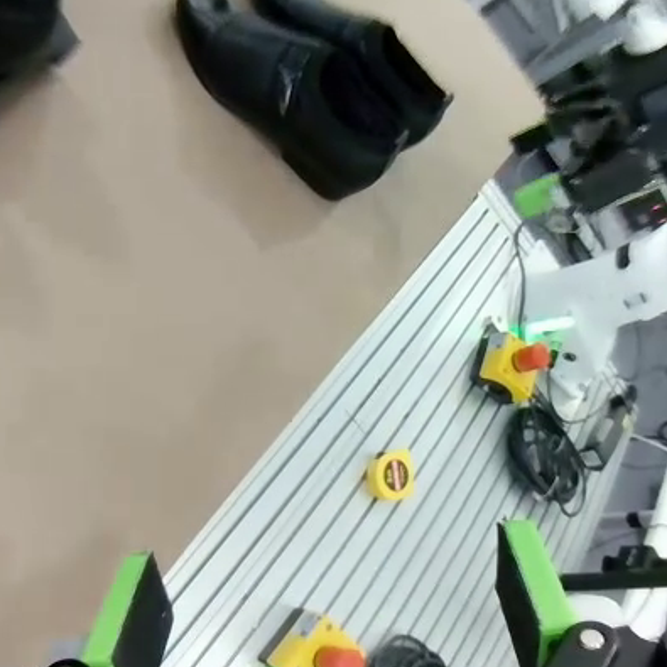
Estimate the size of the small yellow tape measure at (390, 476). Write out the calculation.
Actual size ≈ 5.8 cm
Edges: (390, 451), (390, 500)
Apparent size = 500 - 451 = 49 px
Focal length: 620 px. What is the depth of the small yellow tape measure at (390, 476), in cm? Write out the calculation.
Depth = focal length * actual size / apparent size = 620 * 5.8 / 49 = 73.4 cm
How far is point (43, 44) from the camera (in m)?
0.34
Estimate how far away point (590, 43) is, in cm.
196.4
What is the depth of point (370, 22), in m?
0.55
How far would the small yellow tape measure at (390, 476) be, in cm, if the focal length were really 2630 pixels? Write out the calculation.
Depth = focal length * actual size / apparent size = 2630 * 5.8 / 49 = 311.3 cm
